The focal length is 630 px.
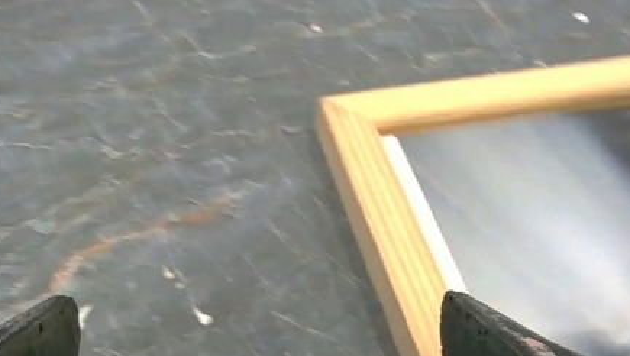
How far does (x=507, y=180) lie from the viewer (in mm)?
285

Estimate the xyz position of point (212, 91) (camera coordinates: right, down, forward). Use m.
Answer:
(-0.052, -0.043, 0.317)

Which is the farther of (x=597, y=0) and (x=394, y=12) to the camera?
(x=597, y=0)

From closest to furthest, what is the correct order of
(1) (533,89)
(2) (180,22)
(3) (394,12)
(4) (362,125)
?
(4) (362,125)
(1) (533,89)
(2) (180,22)
(3) (394,12)

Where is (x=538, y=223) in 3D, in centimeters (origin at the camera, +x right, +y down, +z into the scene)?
(9.4, 2.0, 27.1)

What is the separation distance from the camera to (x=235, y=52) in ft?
1.11

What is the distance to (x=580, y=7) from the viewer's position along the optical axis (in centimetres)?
39.2

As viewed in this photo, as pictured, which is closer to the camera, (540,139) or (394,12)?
(540,139)

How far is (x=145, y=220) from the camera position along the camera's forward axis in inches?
10.37

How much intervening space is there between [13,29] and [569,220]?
0.29 meters

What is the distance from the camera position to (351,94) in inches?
12.81

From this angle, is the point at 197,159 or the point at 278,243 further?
the point at 197,159

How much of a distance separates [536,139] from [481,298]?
9.4cm

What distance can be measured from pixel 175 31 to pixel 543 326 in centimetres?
23.6

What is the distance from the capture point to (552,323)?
0.24m

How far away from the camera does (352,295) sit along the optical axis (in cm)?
25.0

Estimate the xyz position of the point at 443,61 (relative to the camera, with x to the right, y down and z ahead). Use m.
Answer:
(0.068, -0.062, 0.349)

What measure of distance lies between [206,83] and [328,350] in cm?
15.5

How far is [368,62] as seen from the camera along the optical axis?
0.34 m

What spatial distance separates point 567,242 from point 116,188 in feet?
0.64

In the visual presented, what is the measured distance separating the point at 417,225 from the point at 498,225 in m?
0.04

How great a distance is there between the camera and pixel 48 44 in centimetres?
32.9

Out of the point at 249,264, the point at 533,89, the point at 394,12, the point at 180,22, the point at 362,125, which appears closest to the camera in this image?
the point at 249,264
